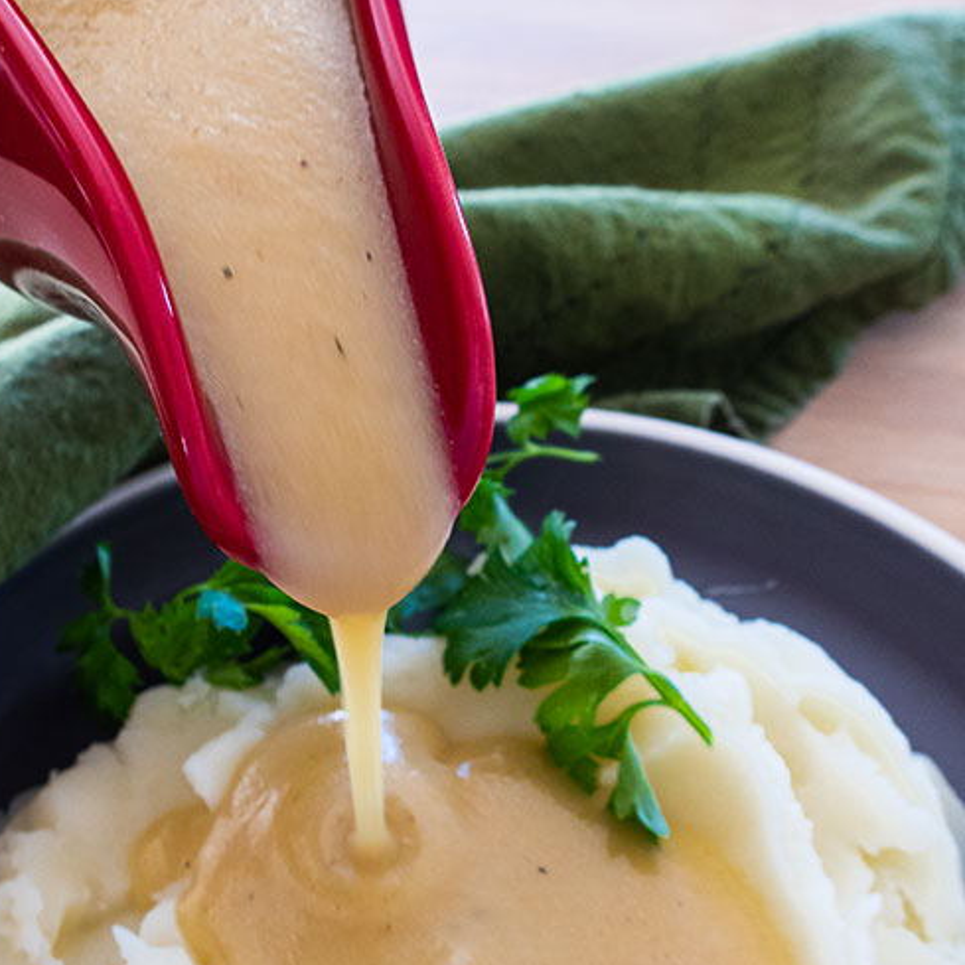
Query: So how far away from us is the parsley sprig at (456, 600) in this picture in inches? Round it. Answer in JSON.
Result: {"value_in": 17}
